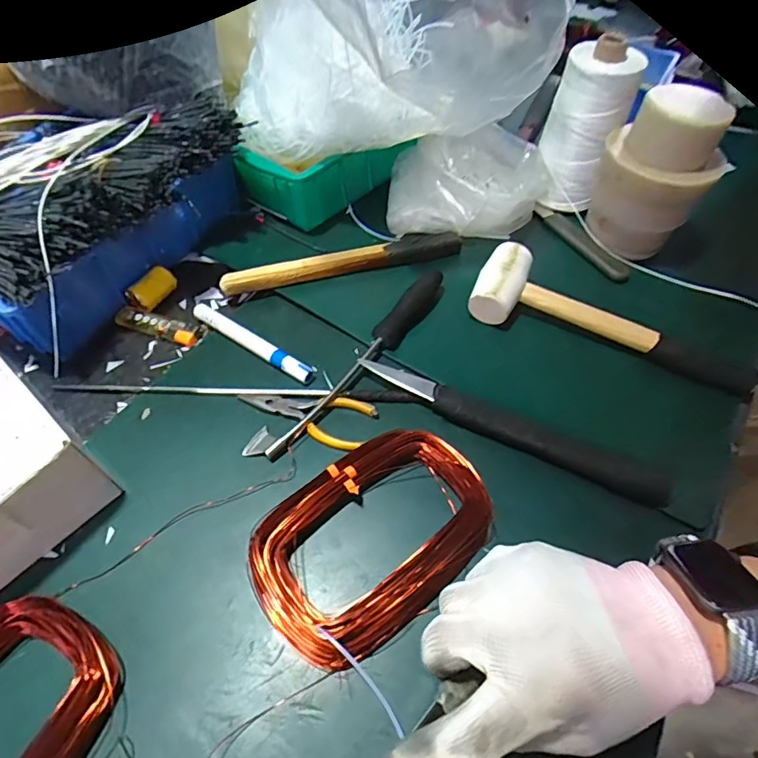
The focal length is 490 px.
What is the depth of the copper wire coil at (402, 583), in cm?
36.0
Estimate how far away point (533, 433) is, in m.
0.394
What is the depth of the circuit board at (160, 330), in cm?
48.1
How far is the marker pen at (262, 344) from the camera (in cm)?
46.2
